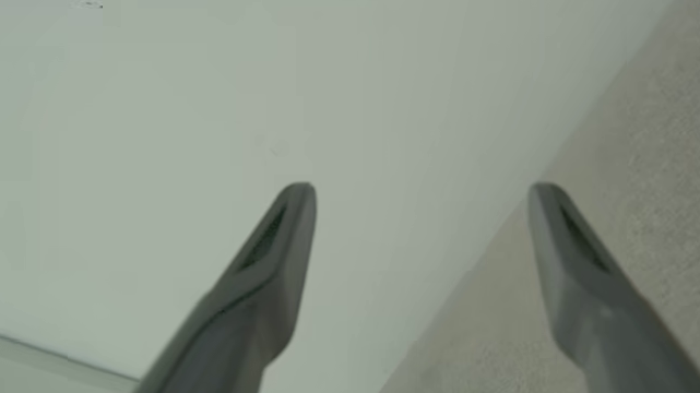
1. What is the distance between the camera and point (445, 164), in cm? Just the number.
67.3
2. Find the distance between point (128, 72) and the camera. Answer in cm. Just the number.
69.4
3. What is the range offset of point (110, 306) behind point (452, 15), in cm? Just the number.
43.9
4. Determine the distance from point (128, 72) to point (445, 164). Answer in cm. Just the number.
41.4
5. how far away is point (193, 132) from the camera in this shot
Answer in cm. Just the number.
72.9
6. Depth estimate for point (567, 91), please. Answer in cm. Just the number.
58.0
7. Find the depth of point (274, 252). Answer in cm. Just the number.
9.0
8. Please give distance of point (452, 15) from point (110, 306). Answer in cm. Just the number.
78.9
